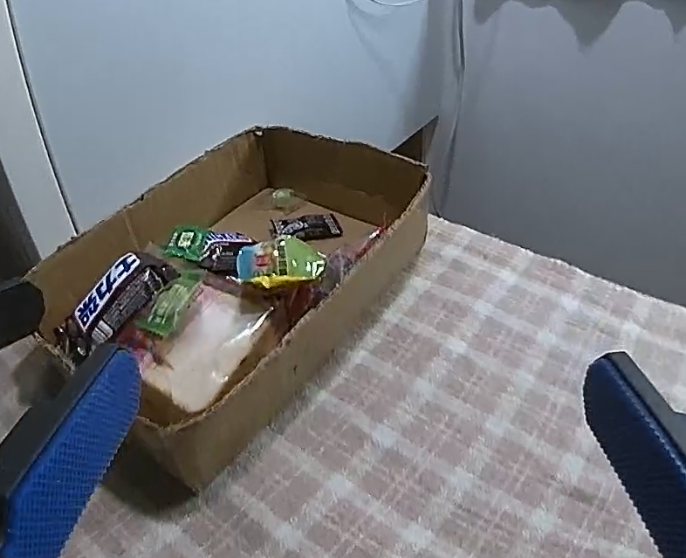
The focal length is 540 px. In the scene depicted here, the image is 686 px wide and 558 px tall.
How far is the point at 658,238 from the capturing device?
2.364 feet

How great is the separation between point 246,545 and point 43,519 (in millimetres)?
191

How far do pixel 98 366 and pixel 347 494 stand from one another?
0.194 meters

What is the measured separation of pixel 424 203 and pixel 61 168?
0.883ft

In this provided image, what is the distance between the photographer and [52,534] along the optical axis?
7.2cm

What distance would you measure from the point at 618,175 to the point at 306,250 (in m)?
0.588

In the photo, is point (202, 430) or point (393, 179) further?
point (393, 179)

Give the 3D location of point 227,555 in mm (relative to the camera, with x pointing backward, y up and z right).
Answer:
(-233, -136, -56)

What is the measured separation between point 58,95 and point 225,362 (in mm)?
231

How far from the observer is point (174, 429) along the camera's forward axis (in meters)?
0.221

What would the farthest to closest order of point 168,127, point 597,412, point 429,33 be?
point 429,33 > point 168,127 > point 597,412

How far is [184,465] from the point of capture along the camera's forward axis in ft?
0.780

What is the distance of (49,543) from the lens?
7.1 cm

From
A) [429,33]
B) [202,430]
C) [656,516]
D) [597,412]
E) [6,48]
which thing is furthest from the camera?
[429,33]

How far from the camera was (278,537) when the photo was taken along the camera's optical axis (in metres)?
0.240

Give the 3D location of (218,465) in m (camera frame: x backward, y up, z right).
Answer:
(-0.261, -0.097, -0.063)

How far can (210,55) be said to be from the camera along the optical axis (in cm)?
43.6

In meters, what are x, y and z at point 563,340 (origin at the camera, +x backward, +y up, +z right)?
(-0.322, -0.042, 0.139)

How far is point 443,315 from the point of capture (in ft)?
1.141

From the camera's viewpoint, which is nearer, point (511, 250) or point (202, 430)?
point (202, 430)

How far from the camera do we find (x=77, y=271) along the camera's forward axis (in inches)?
12.97

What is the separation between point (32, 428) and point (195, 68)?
0.414 m

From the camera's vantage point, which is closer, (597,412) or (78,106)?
(597,412)
